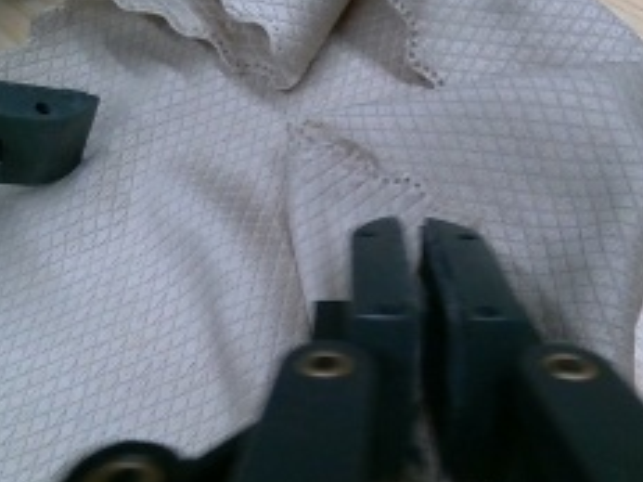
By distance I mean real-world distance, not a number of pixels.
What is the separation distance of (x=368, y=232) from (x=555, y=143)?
0.03 m

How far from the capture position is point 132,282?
0.13 meters

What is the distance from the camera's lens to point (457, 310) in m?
0.08

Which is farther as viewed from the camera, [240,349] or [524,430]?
[240,349]

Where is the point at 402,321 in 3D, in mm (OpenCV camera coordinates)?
(10, 10, 76)

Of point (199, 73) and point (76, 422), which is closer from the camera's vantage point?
point (76, 422)

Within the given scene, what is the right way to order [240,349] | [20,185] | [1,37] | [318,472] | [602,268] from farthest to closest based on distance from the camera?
[1,37], [20,185], [240,349], [602,268], [318,472]

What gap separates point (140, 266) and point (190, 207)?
0.02m

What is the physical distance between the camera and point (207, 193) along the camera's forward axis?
0.446ft

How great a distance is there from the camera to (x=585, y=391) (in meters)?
0.06

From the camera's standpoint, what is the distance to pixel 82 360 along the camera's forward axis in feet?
0.41

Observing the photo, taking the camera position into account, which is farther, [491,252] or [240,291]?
[240,291]

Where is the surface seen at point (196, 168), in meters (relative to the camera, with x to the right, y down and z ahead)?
(-0.028, -0.016, 0.139)

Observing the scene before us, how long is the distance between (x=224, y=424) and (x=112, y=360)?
1.21 inches

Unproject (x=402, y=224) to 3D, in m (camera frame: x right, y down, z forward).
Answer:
(0.013, -0.003, 0.098)

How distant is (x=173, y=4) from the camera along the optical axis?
0.13 metres

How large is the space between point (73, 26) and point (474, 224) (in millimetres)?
121

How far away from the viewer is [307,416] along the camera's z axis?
6.2 centimetres

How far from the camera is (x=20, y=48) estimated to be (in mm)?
164

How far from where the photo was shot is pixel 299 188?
0.362 ft

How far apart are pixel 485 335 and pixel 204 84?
0.10 meters

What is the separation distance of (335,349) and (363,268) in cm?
1.6

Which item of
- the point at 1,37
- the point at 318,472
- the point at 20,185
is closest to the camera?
the point at 318,472
